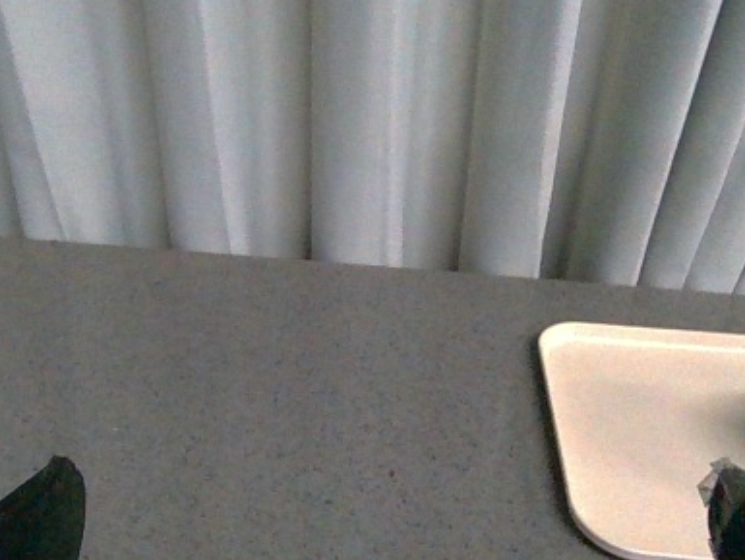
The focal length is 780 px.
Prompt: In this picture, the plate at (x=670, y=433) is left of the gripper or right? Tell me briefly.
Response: Easy: right.

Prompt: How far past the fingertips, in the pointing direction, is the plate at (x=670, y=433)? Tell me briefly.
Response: About 31 cm along the axis.

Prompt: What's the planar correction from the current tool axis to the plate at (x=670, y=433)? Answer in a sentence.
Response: Shift 21 cm right and 23 cm down.

